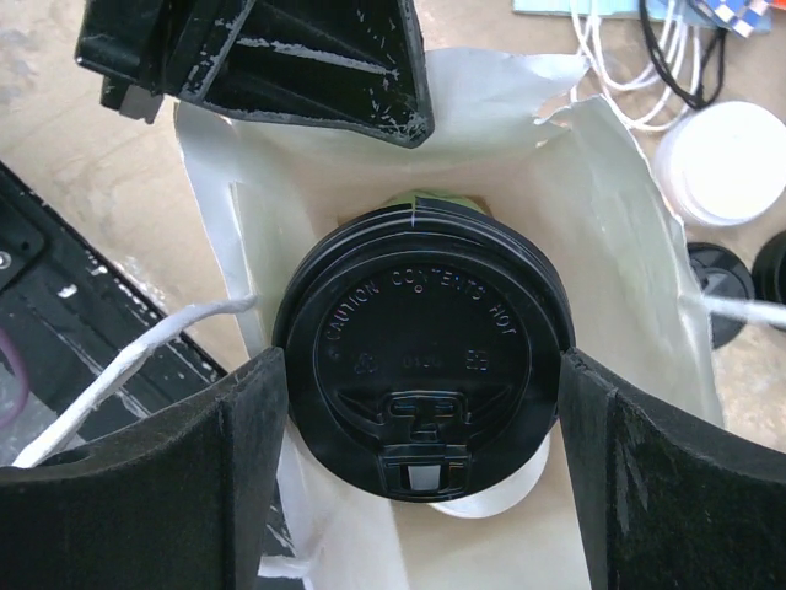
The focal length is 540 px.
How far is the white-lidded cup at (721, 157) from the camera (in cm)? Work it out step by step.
Real size ≈ 8.7 cm
Endpoints: (699, 112), (752, 217)
Size in pixels = √((752 − 699)² + (217 − 112)²) = 118 px
Distance = focal length × real size ÷ size in pixels = 540 × 8.7 ÷ 118 = 39.8 cm
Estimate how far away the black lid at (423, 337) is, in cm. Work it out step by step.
Real size ≈ 8.6 cm
Endpoints: (392, 207), (463, 496)
Size in pixels = √((463 − 392)² + (496 − 207)²) = 298 px
Distance = focal length × real size ÷ size in pixels = 540 × 8.6 ÷ 298 = 15.6 cm
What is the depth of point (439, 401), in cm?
15.0
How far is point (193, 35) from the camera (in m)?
0.114
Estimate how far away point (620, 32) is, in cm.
41.6
